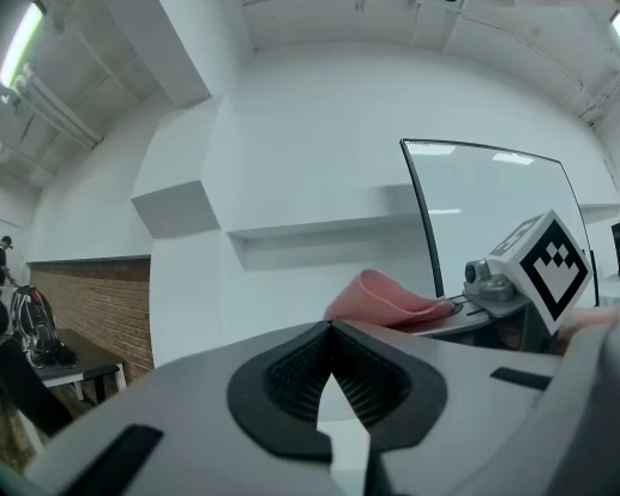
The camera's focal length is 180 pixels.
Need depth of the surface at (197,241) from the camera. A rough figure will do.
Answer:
around 0.68m
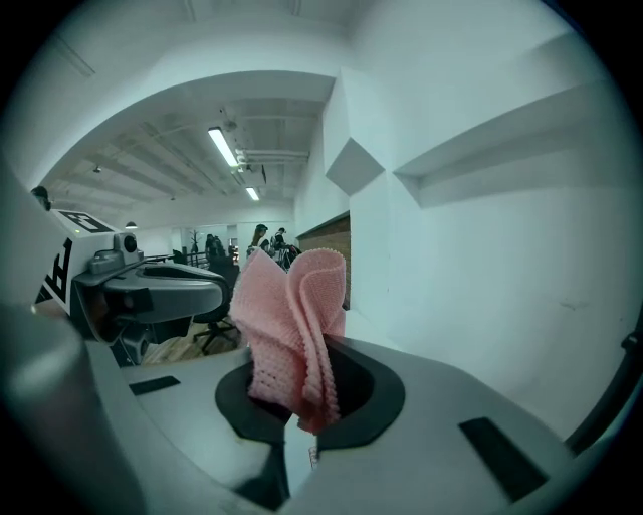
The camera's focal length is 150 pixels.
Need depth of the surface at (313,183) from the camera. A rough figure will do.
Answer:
around 2.17m
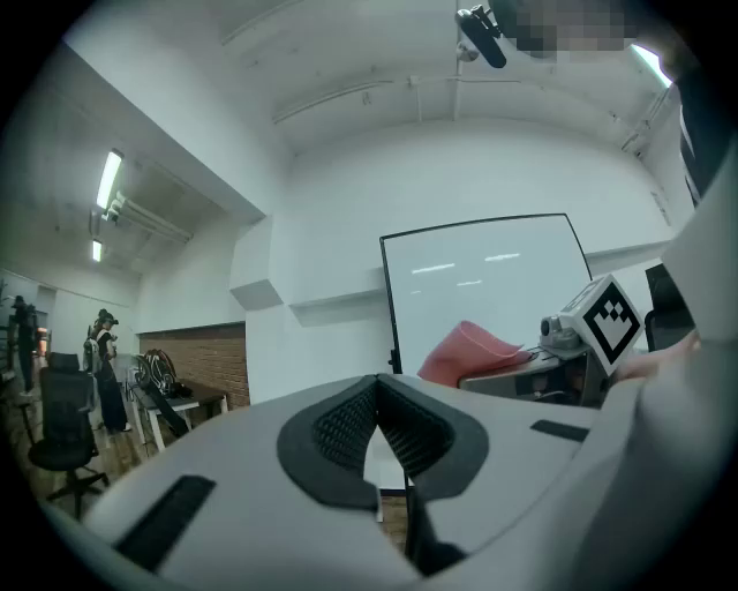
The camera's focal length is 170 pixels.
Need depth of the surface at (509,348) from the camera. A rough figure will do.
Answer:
around 0.14m
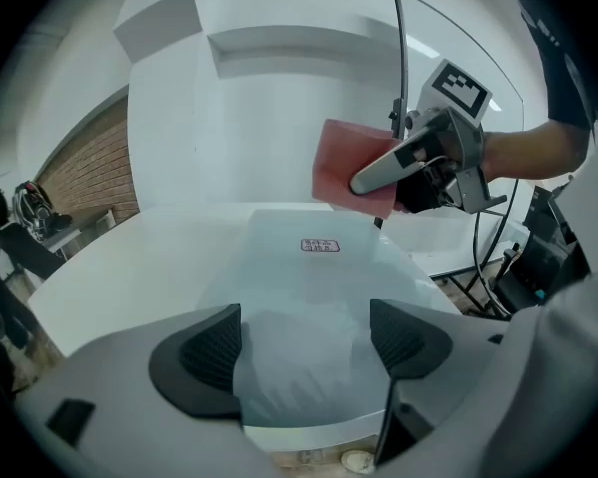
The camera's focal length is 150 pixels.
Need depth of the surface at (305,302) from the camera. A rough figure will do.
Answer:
around 0.10m
